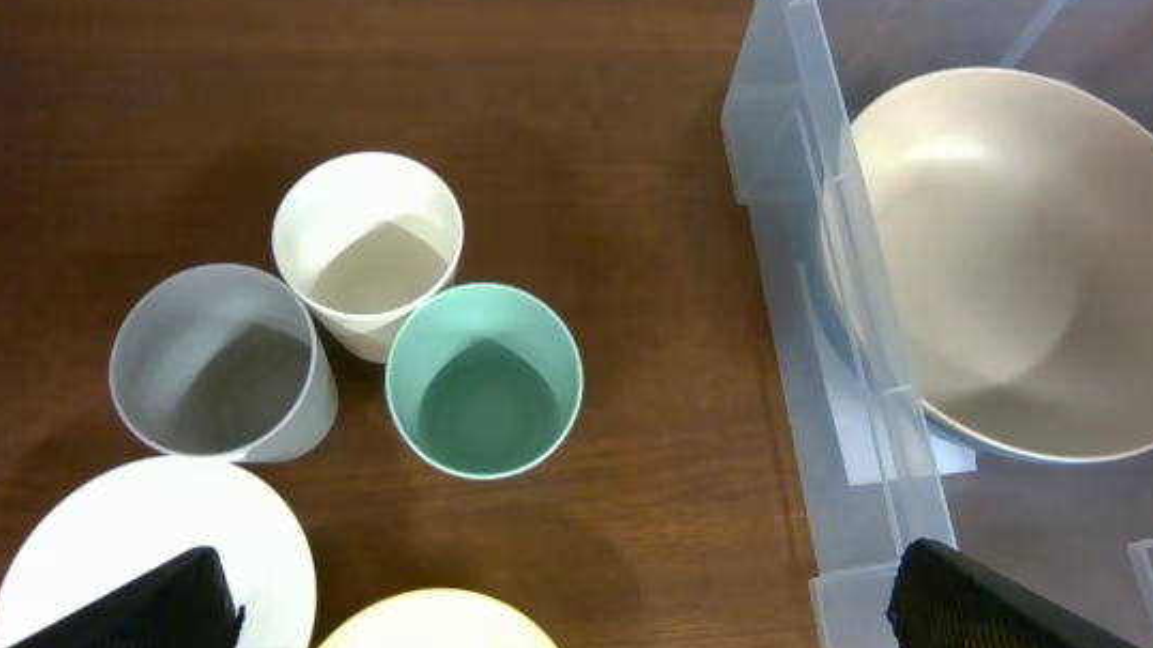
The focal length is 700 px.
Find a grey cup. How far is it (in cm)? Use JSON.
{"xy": [219, 371], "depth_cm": 32.3}
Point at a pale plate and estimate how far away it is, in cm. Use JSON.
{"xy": [167, 505], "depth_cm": 29.3}
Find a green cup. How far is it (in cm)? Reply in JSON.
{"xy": [486, 366], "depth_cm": 34.3}
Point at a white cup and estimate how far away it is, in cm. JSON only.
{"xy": [366, 219], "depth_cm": 33.0}
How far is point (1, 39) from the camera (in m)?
0.398
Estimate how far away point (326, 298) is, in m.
0.342
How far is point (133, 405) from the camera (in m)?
0.261
